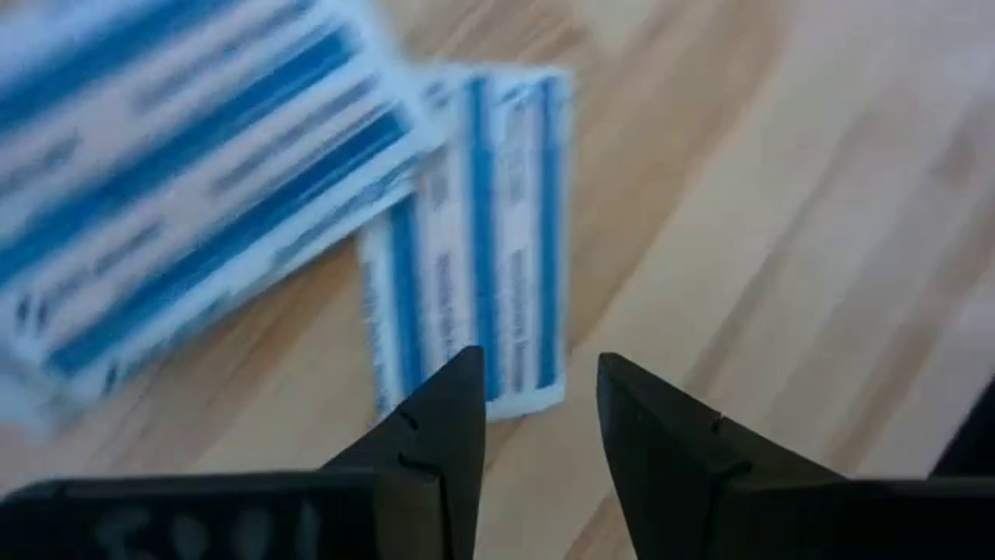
the move, not forward, that aims the claw at the blue-striped white packet located at (464,248)?
Options: left: 19 mm; up: 22 mm | left: 19 mm; down: 22 mm
Answer: left: 19 mm; up: 22 mm
Estimate how much forward motion is left before the fingertips draw level with the blue-striped white packet located at (464,248).
Answer: 23 mm.
